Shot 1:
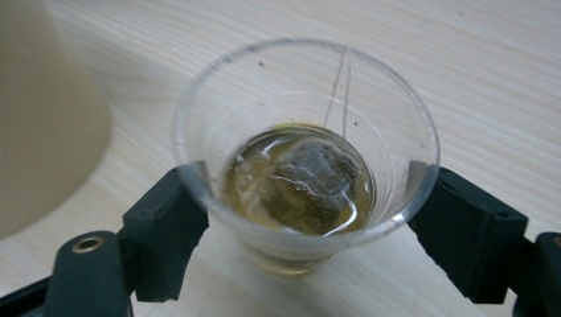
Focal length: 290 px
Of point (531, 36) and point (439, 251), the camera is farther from point (531, 36).
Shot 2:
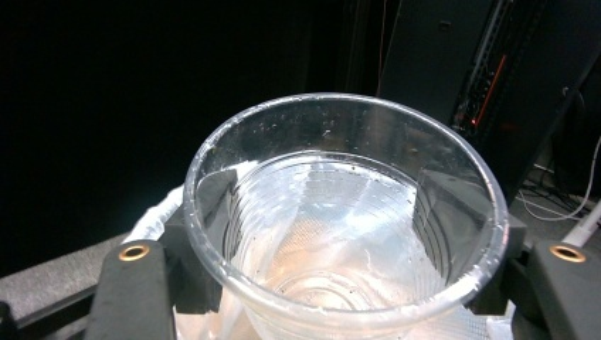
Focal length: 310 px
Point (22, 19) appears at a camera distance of 77.8 centimeters.
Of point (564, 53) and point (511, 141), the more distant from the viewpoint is point (511, 141).
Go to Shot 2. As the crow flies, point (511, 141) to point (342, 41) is 100.3 centimeters.
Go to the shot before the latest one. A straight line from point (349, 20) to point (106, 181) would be 24.2 centimeters long.
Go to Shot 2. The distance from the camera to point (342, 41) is 138.6 centimeters.
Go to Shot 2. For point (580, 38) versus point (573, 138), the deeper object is point (573, 138).
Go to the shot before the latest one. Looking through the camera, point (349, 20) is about 26.8 centimeters away.
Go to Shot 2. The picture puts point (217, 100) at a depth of 119.3 centimeters.
